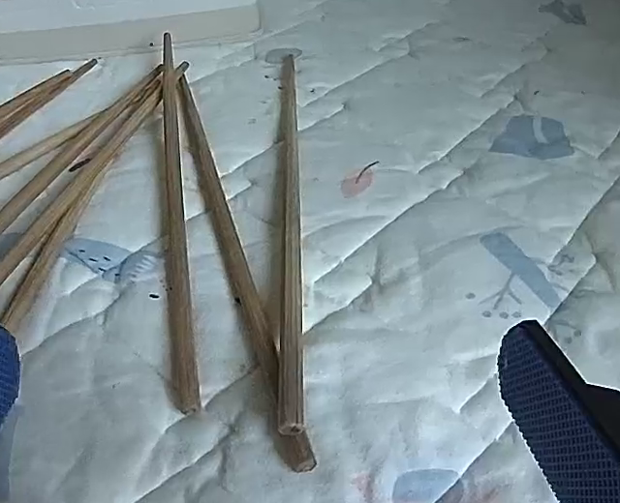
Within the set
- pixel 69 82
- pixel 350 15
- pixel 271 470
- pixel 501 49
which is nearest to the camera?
pixel 271 470

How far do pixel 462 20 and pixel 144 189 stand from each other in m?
0.254

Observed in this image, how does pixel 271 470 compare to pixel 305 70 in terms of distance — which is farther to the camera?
pixel 305 70

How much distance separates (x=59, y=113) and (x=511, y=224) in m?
0.243

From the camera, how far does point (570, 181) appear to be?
0.849 feet

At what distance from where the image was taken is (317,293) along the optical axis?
221mm

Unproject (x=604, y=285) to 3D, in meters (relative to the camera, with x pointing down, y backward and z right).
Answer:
(0.017, -0.217, 0.117)

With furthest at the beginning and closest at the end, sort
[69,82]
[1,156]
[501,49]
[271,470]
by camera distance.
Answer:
1. [501,49]
2. [69,82]
3. [1,156]
4. [271,470]

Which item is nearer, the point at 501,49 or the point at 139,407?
the point at 139,407

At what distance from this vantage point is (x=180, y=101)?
309mm

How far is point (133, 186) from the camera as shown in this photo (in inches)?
10.37

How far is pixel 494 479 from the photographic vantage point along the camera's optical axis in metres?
0.168

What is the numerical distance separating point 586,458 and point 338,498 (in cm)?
10.1

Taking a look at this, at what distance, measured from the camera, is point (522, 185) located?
258mm

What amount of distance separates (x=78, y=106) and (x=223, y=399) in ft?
0.665

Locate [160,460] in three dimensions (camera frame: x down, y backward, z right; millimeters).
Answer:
(66, -174, -45)

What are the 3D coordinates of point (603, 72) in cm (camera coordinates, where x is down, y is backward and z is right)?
(-10.4, -32.7, 18.5)

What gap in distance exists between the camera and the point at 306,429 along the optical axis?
18.3 centimetres

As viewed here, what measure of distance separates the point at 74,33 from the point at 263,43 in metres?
0.124

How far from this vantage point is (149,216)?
250 millimetres

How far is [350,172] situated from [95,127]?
0.133 metres

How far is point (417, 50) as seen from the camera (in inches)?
13.78

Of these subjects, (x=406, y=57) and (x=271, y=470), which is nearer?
(x=271, y=470)
